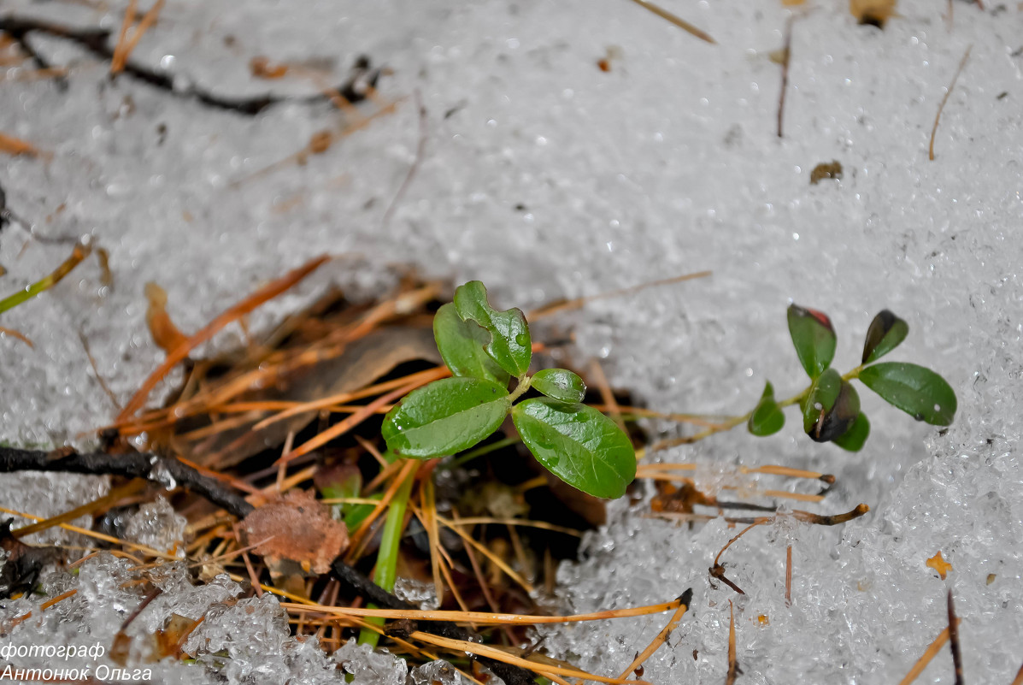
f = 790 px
In person, which is bigger, the orange pine needle at [493, 617] or the brown debris at [296, 532]?
Answer: The orange pine needle
Compute the norm of the vector from the thin branch at [414, 162] to the plant stem at [741, 420].
Answer: About 79 millimetres
Before I go further, how long is the thin branch at [414, 162]?
Answer: About 28 millimetres
